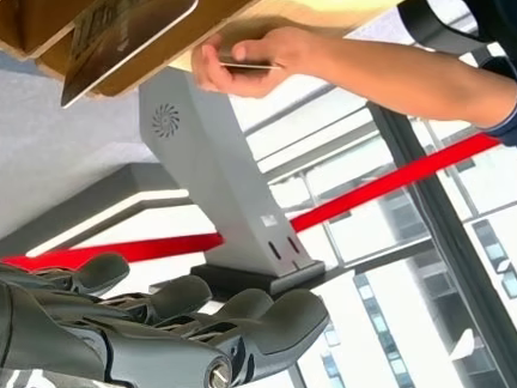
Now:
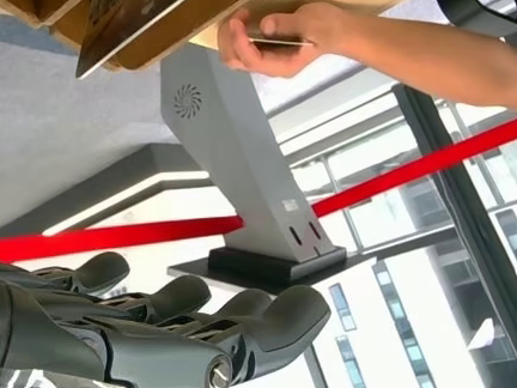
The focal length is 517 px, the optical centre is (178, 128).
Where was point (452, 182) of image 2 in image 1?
[428, 194]
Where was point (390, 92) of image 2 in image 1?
[364, 108]
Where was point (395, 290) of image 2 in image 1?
[377, 304]
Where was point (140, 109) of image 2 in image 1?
[119, 129]
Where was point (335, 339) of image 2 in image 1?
[320, 355]
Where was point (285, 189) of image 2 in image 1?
[264, 205]
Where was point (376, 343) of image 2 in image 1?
[360, 359]
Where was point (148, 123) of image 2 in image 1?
[128, 143]
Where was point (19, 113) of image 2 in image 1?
out of view
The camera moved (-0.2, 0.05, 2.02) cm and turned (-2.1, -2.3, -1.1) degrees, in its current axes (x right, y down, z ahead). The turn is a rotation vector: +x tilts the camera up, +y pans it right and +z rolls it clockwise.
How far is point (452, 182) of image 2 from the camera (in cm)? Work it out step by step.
In image 1: (428, 194)
Lens distortion: small
Corrected for the turn = (428, 194) rotated by (2.1, 2.3, 1.1) degrees = (452, 181)
Parallax in y = 181 − 182 = -1 px, too small to triangulate
Depth ≈ 330.5 cm
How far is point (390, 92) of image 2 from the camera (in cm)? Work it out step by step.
In image 1: (364, 108)
Lens distortion: small
Corrected for the turn = (364, 108) rotated by (2.1, 2.3, 1.1) degrees = (389, 92)
Parallax in x = 389 − 390 = -1 px, too small to triangulate
Depth ≈ 374.1 cm
